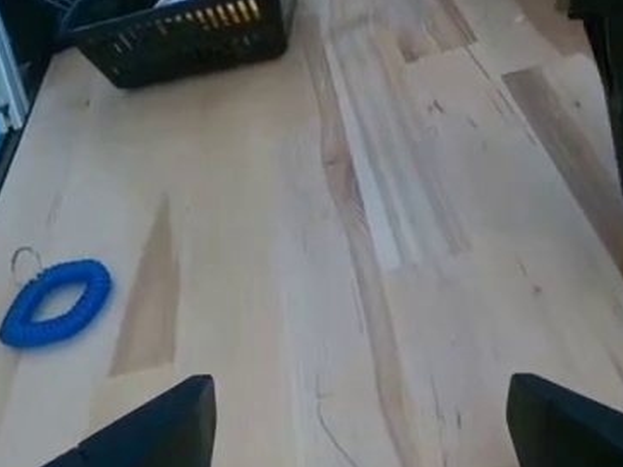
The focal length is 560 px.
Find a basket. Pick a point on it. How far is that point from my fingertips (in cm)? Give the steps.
Where the fingertips would meet: at (374, 392), depth ≈ 10.9 cm
Basket: at (150, 43), depth ≈ 36.1 cm
Forward = object depth − fingertip depth = 36.1 − 10.9 = 25.2 cm
Right of the fingertips ≈ -12.2 cm
Down from the fingertips ≈ -18.4 cm
Total distance = √(forward² + right² + down²) = √(25.2² + (-12.2)² + (-18.4)²) = 33.5 cm
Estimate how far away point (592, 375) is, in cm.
18.9
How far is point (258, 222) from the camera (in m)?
0.279
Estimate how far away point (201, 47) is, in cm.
36.3
